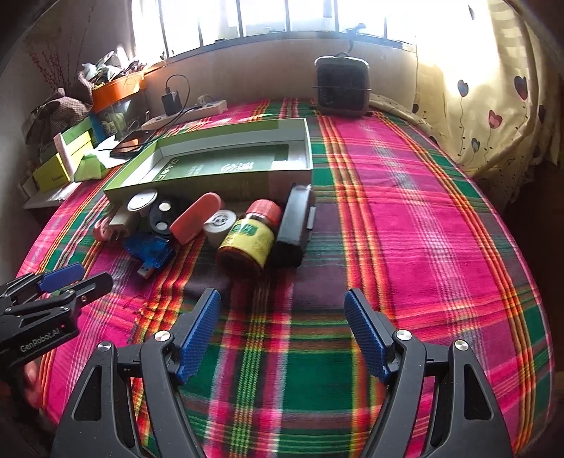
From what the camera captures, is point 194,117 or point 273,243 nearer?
point 273,243

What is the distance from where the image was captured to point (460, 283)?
0.123m

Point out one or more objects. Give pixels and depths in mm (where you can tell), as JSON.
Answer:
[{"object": "green open box", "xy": [197, 181], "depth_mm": 183}, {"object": "small heater", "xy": [342, 88], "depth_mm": 348}, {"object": "heart curtain", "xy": [494, 106]}, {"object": "pink case", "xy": [196, 218], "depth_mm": 160}, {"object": "brown medicine bottle", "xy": [249, 240], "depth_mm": 130}, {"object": "black block", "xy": [294, 226], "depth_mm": 142}]

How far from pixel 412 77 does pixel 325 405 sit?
2.290 feet

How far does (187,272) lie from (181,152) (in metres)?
0.243

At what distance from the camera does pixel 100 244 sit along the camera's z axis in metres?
0.184

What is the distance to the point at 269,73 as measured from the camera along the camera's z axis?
50.4cm

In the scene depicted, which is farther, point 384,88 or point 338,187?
point 384,88

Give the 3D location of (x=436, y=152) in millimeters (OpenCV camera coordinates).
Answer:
(264, -143, 277)

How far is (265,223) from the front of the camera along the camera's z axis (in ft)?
0.471

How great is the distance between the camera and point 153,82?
53.2cm

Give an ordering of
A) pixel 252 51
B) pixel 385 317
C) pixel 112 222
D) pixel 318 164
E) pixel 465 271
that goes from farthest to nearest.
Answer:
pixel 252 51
pixel 318 164
pixel 112 222
pixel 465 271
pixel 385 317

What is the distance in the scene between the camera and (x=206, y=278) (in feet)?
0.488

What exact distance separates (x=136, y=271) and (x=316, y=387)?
0.539 ft

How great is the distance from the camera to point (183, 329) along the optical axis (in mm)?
76

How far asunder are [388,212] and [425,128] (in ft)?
1.301

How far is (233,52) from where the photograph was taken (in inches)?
18.27

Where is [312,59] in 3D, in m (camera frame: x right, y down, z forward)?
(0.091, -0.501, 0.457)
